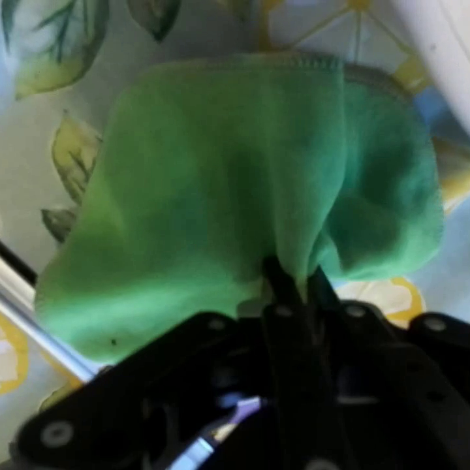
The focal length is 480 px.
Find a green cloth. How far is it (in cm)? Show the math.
Location: (207, 196)
Edges: (70, 233), (425, 125)
Span in the image = √((425 - 70)² + (233 - 125)²) = 371 px
True span ≈ 13.4 cm
Distance = focal length · true span / span in the image = 480 · 13.4 / 371 = 17.3 cm
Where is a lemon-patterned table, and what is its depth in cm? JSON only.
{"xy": [4, 131], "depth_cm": 17.4}
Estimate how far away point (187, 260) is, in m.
0.164
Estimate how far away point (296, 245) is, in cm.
15.1
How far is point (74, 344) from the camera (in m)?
0.185
